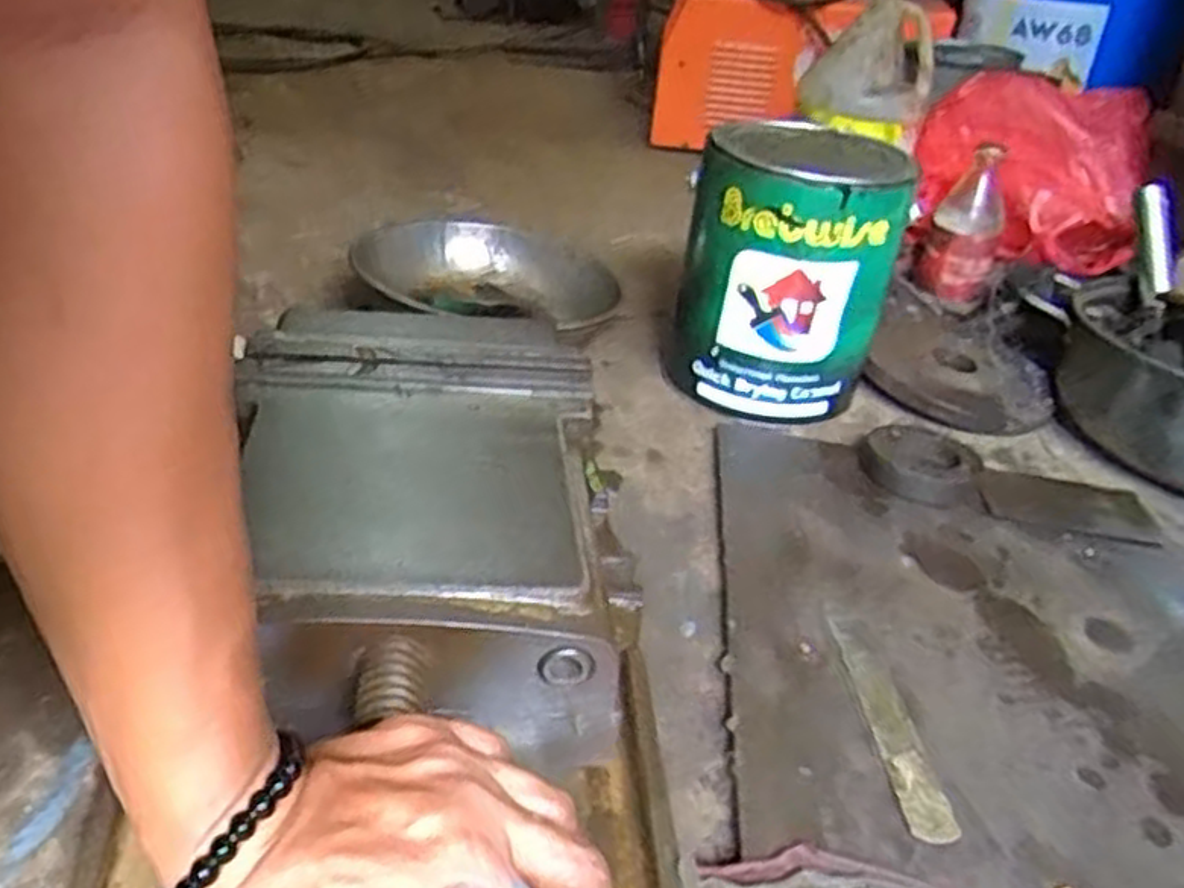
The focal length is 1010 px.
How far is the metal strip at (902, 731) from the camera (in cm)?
52.8
